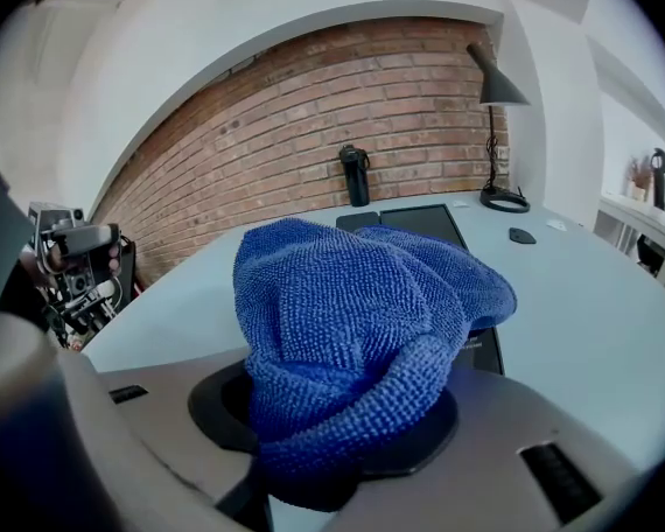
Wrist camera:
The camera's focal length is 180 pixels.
The camera's distance to the spot at pixel (419, 174) comes out to 0.553 m.
The distance from the camera to the spot at pixel (222, 270) is 0.396 m.
From the viewpoint, the spot at pixel (232, 198) is farther than the spot at pixel (330, 216) by approximately 0.150 m.
Seen from the camera, the spot at pixel (389, 141) lies at a depth of 0.511 m.
Seen from the camera, the spot at pixel (275, 236) lies at a depth of 0.086 m.
The estimated depth of the spot at pixel (301, 170) from the camera is 0.616 m.
